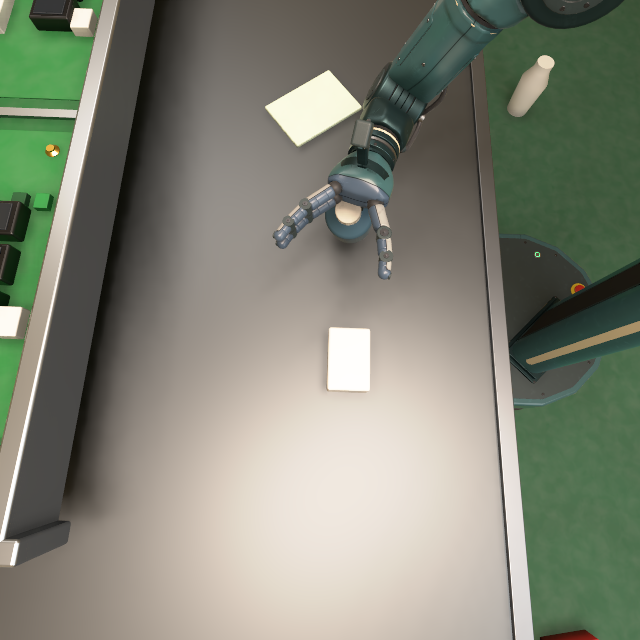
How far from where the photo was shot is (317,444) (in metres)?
0.579

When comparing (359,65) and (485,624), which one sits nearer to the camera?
(485,624)

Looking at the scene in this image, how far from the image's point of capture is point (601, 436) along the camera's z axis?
1.344 metres

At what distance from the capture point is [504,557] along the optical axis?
54.4 cm

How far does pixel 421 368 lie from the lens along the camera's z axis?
60.9cm

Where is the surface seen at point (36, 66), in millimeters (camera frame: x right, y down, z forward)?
(-383, -343, 558)

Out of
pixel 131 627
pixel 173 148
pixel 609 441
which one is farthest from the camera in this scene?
pixel 609 441

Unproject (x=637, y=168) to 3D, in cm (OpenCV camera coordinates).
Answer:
(124.3, -59.3, 161.4)

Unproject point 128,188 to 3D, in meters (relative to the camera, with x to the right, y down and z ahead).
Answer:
(-0.317, -0.217, 0.682)

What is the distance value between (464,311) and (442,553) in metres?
0.339

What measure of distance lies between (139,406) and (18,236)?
0.263 m

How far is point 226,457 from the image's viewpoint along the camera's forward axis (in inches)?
22.55

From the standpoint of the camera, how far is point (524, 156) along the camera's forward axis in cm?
162.2

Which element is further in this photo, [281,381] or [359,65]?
[359,65]

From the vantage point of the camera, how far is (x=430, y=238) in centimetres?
66.5

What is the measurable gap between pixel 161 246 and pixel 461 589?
64.9cm

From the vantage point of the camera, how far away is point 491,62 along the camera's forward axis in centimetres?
174.2

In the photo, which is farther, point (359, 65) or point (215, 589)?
point (359, 65)

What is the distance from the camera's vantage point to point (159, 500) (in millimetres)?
557

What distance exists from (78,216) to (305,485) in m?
0.446

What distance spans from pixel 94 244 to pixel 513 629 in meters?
0.721

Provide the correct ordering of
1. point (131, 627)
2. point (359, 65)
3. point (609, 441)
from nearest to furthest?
1. point (131, 627)
2. point (359, 65)
3. point (609, 441)

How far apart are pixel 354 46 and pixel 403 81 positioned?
36.8 centimetres
